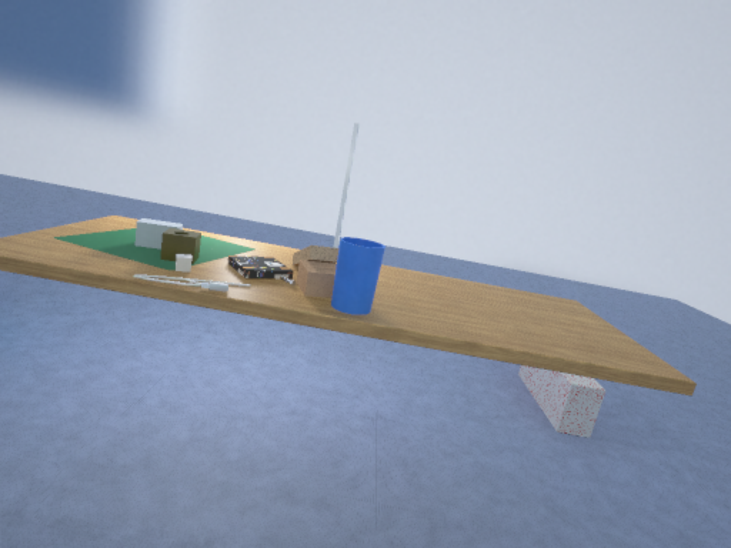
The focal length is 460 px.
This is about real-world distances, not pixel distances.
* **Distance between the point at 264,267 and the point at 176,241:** 207 mm
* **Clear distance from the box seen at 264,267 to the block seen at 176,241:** 71 mm
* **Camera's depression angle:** 13 degrees
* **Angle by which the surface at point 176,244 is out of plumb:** 0 degrees
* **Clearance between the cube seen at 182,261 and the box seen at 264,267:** 101 mm
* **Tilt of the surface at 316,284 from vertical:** 0 degrees
